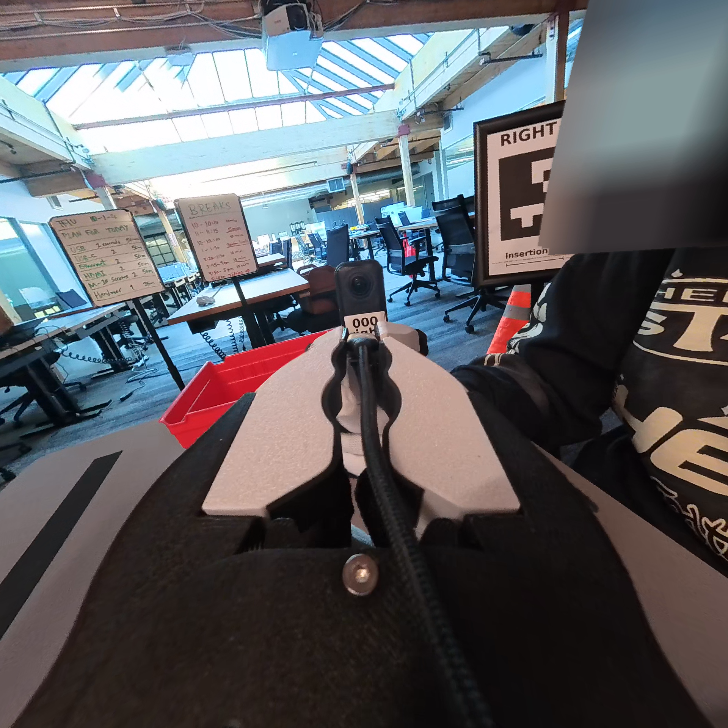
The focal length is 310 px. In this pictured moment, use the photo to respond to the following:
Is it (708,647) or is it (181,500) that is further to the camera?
(708,647)

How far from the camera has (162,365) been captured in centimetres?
349.2

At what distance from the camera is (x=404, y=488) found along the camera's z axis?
69mm

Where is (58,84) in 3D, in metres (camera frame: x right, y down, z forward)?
(-4.030, -3.685, 4.030)

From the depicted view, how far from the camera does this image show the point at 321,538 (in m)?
0.299

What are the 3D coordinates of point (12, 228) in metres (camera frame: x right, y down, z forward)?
(-5.658, -2.183, 4.920)

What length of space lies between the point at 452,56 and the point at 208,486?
22.349 feet

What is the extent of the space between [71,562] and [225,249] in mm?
1236

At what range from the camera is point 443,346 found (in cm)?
240.5

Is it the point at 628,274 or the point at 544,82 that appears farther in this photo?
the point at 544,82

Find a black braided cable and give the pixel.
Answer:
[372,425]

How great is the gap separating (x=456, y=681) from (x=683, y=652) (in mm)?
267

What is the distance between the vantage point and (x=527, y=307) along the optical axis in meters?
1.262

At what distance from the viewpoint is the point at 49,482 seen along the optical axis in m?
0.504

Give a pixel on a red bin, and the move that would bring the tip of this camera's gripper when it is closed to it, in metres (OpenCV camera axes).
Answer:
(220, 390), offset (-0.267, 0.059, 0.428)

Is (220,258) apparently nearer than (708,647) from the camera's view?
No

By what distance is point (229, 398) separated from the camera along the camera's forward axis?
592 millimetres

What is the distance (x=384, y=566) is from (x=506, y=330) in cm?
136.2

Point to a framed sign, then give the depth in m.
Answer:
[512,197], 0.585 m

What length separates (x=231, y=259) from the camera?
1339 mm
